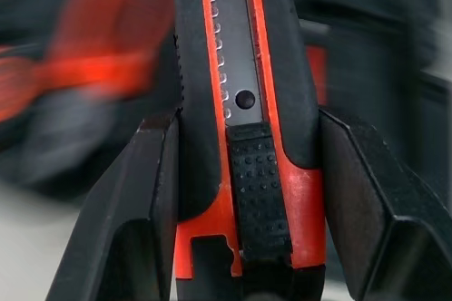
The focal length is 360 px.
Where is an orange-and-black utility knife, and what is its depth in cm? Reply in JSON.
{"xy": [250, 230], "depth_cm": 8.2}
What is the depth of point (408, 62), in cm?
19.5
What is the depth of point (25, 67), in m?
0.190
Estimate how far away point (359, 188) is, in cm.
6.8
